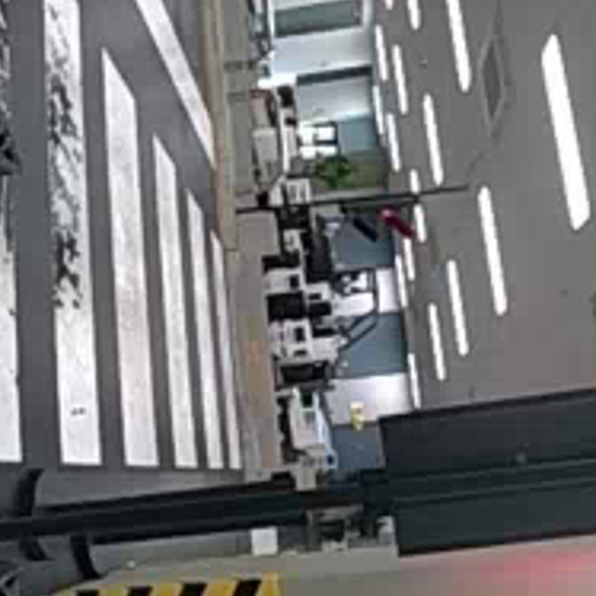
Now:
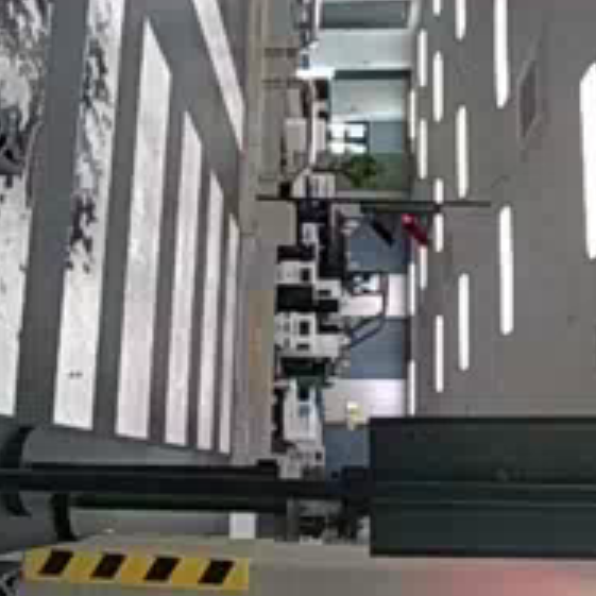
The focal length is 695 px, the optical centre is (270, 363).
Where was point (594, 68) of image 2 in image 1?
[553, 40]
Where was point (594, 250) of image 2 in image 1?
[578, 220]
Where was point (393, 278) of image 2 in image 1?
[381, 274]
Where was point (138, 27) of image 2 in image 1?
[96, 58]
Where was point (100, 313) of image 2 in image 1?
[95, 347]
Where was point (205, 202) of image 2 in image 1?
[185, 222]
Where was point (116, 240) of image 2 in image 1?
[102, 271]
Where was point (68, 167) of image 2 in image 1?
[44, 205]
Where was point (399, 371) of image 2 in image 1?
[400, 365]
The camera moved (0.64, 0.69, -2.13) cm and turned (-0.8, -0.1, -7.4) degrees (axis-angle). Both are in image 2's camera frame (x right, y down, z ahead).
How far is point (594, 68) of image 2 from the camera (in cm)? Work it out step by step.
Same point in image 1: (553, 40)
Lens distortion: small
With the camera's turn undone = (553, 40) rotated by (0.8, 0.1, 7.4) degrees = (596, 68)
Shift in x = 596 − 594 = 2 px, too small to triangulate
Depth by eye ≈ 432.1 cm
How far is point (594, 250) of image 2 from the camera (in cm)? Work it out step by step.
Same point in image 1: (578, 220)
Lens distortion: small
With the camera's turn undone = (578, 220) rotated by (0.8, 0.1, 7.4) degrees = (597, 251)
Shift in x = 597 − 594 = 3 px, too small to triangulate
Depth by eye ≈ 410.9 cm
